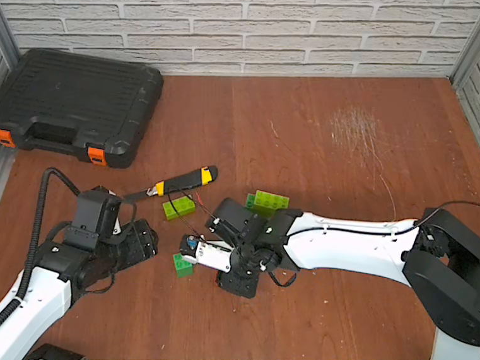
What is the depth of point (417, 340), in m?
0.82
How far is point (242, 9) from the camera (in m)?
1.12
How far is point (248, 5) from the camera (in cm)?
111.1
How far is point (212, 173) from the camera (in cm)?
102.1
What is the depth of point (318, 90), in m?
1.21
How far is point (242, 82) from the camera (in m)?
1.24
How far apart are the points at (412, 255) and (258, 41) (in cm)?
79.1
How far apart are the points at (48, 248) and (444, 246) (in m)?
0.50
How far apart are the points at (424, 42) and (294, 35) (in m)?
0.35
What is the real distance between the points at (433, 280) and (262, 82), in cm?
81.3
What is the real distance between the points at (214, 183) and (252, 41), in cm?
40.1
